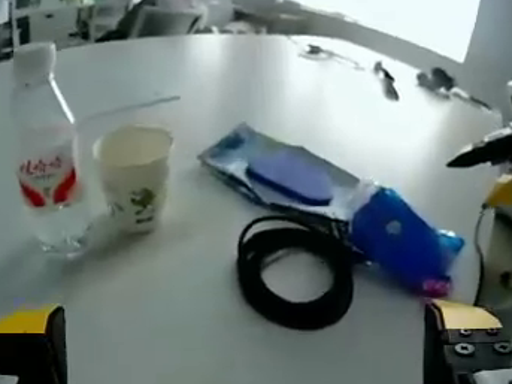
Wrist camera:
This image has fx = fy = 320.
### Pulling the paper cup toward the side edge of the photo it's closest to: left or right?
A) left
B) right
A)

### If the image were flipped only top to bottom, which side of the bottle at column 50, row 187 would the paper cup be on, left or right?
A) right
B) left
A)

